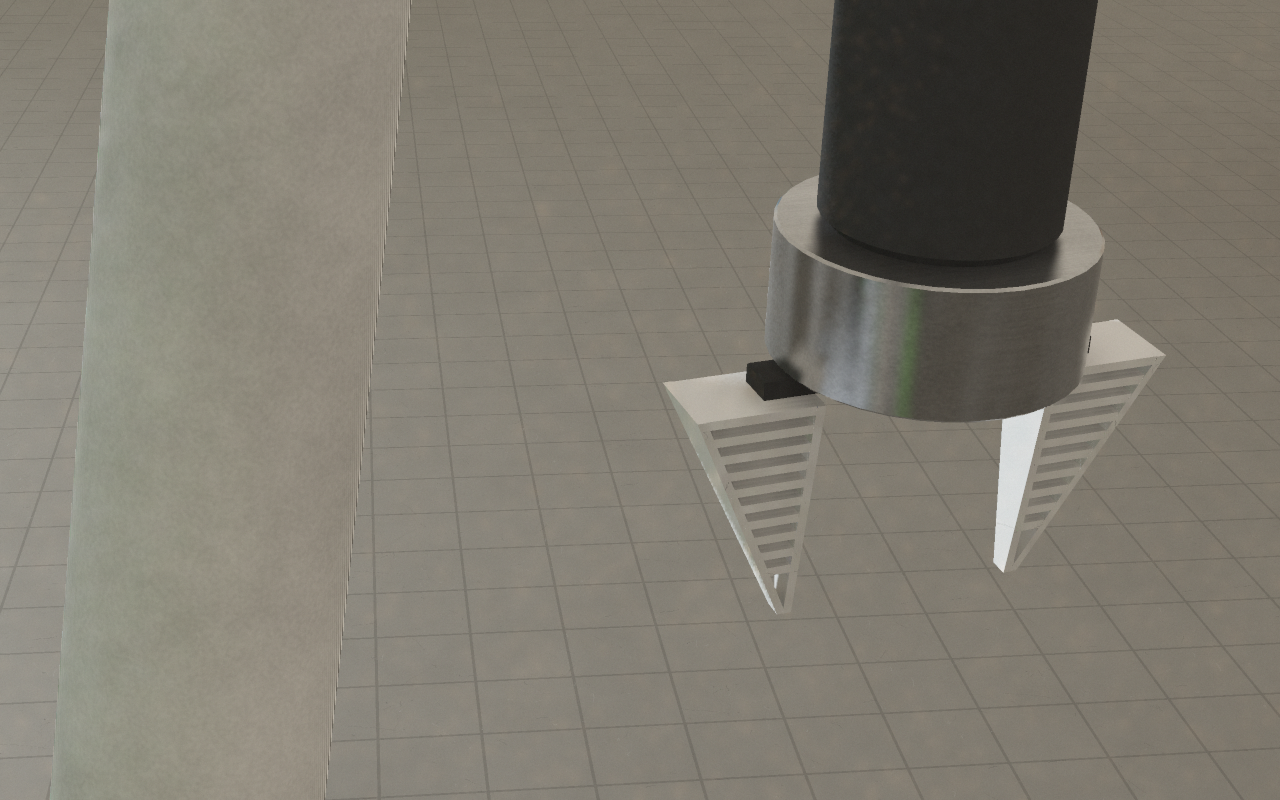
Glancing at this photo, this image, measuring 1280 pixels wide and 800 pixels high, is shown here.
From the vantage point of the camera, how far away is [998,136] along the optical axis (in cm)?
46.0

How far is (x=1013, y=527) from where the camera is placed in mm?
555

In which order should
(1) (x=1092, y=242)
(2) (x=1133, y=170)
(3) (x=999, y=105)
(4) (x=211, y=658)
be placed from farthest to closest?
(2) (x=1133, y=170)
(1) (x=1092, y=242)
(3) (x=999, y=105)
(4) (x=211, y=658)

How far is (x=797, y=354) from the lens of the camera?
1.628 ft

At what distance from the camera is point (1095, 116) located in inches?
77.18

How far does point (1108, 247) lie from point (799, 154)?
0.34 meters

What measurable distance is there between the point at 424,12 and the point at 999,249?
196.2cm

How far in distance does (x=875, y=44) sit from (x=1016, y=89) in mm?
34

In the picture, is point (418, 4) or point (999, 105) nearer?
point (999, 105)

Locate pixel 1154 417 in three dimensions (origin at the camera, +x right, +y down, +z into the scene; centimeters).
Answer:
(32.3, 1.1, 123.7)

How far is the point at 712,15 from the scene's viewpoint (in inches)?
93.85

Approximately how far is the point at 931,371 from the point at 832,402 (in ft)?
2.53

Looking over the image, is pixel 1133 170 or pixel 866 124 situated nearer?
pixel 866 124

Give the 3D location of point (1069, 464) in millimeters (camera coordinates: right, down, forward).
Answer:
(120, 18, 551)

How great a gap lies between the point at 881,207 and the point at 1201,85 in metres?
1.74

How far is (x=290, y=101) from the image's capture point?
28.6cm

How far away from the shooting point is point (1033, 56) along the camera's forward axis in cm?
45.3

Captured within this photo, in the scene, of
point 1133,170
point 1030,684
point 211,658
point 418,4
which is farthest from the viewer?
point 418,4

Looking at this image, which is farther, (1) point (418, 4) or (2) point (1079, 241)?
(1) point (418, 4)

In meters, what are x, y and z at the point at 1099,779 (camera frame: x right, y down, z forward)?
(0.199, 0.165, 0.854)

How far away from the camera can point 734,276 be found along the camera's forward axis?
1.47 meters

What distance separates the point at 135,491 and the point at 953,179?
234 millimetres

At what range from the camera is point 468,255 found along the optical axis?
150.3 cm
